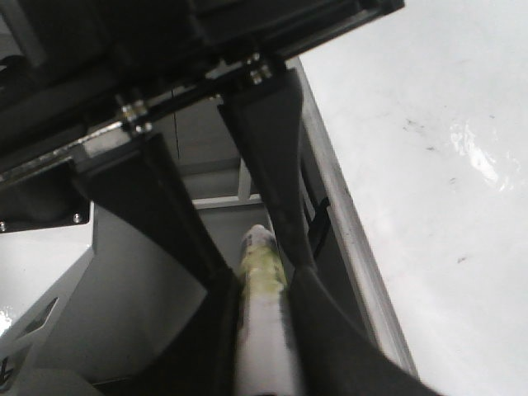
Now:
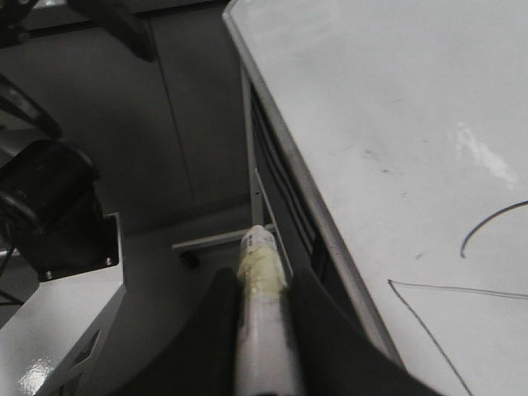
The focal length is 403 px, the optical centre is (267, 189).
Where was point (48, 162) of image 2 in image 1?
moved
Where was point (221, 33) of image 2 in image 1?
out of view
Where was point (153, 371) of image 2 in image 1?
on the gripper
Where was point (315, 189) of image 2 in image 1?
[333, 161]
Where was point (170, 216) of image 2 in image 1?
hidden
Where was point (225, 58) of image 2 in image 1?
hidden
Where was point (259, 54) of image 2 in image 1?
hidden
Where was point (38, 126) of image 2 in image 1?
moved
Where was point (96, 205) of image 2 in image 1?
moved
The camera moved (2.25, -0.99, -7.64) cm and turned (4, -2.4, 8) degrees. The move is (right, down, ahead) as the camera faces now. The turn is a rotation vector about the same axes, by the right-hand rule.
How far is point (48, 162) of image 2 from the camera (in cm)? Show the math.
Match in image 1: it moved, so can't triangulate
Depth by eye ≈ 40.3 cm
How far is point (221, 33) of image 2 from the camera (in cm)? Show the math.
Match in image 1: out of view, so can't triangulate
Depth by eye ≈ 93.3 cm
